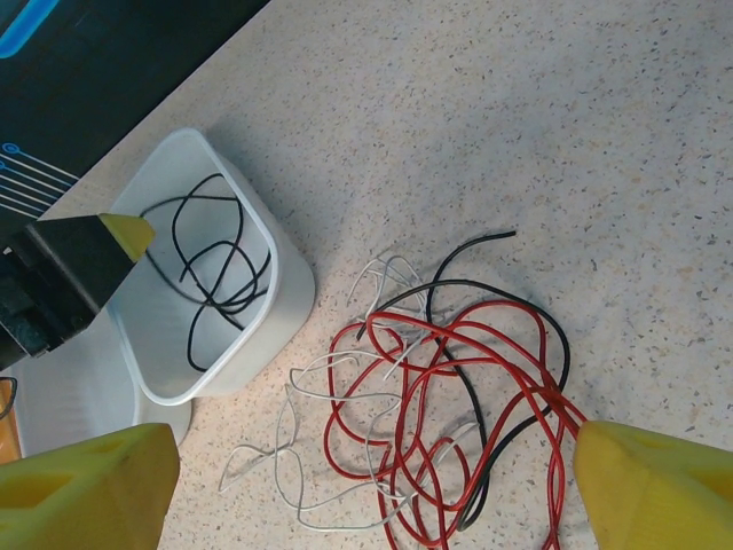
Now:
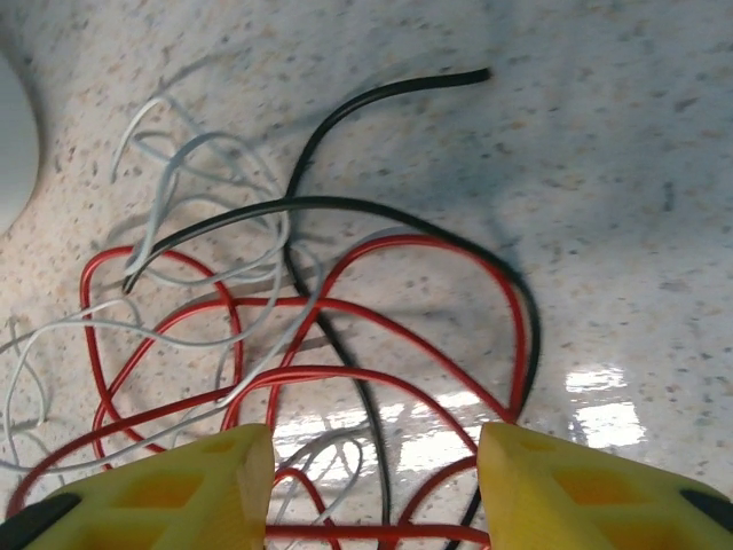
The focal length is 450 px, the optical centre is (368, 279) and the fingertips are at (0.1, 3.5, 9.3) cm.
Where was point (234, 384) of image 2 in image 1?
[403, 392]
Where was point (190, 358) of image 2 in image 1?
[381, 382]
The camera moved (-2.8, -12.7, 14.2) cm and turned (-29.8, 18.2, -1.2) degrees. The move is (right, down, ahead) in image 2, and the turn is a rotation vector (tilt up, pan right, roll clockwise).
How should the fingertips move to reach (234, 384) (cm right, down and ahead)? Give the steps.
Match in image 1: (403, 392)
Lens distortion: small
Without the rotation = (403, 392) rotated by (29.8, -18.2, 1.2) degrees = (254, 149)
Parallax in y = 149 - 384 = -235 px
Pixels from centre = 149 - 279 = -130 px
Depth = (focal length * move down - pixels from centre * move ahead) / parallax = (450 * (-12.7) - (-130) * 14.2) / (-235) = (-5715 - (-1846)) / (-235) = -3869 / (-235) = 16.5 cm
Right of the camera = (x - centre x) * depth / focal length = (234 - 368) * 16.5 / 450 = -4.9 cm
Down from the camera = (y - centre y) * depth / focal length = (384 - 279) * 16.5 / 450 = 3.9 cm
From the fingertips = (right, down, depth) - fingertips = (-4.9, 3.9, 16.5) - (0.1, 3.5, 9.3) = (-5.0, 0.4, 7.2) cm
Would closing now pinch that exact spot? no
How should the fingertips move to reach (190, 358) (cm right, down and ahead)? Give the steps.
Match in image 1: (381, 382)
Lens distortion: small
Without the rotation = (381, 382) rotated by (29.8, -18.2, 1.2) degrees = (230, 138)
Parallax in y = 138 - 358 = -220 px
Pixels from centre = 138 - 279 = -141 px
Depth = (focal length * move down - pixels from centre * move ahead) / parallax = (450 * (-12.7) - (-141) * 14.2) / (-220) = (-5715 - (-2002.2)) / (-220) = -3712.8 / (-220) = 16.9 cm
Right of the camera = (x - centre x) * depth / focal length = (190 - 368) * 16.9 / 450 = -6.7 cm
Down from the camera = (y - centre y) * depth / focal length = (358 - 279) * 16.9 / 450 = 3.0 cm
From the fingertips = (right, down, depth) - fingertips = (-6.7, 3.0, 16.9) - (0.1, 3.5, 9.3) = (-6.8, -0.5, 7.6) cm
Would closing now pinch that exact spot? no
